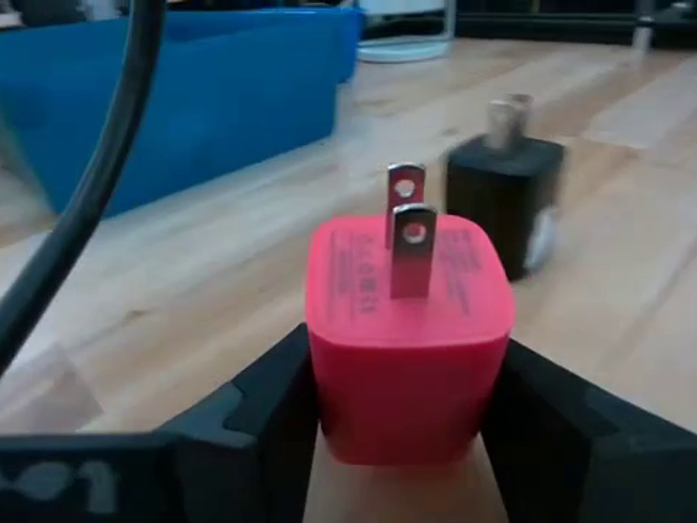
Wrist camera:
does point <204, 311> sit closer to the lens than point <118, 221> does yes
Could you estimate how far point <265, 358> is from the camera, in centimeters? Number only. 8.5
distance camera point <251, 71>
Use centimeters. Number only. 23.8
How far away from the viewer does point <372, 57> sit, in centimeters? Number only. 51.2
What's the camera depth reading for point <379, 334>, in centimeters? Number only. 7.3
